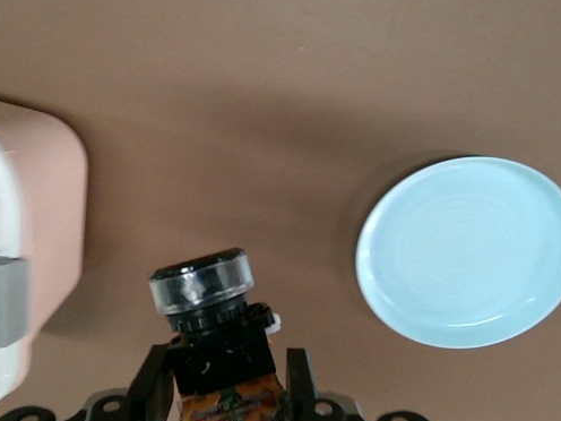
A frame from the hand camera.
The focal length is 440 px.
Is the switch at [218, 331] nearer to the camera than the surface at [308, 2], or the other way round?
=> the switch at [218, 331]
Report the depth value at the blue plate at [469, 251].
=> 40 cm
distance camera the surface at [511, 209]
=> 38 cm
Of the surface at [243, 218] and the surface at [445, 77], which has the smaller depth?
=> the surface at [445, 77]
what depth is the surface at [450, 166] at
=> 37 cm
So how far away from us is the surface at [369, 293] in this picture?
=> 41 cm
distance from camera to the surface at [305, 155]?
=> 39 cm
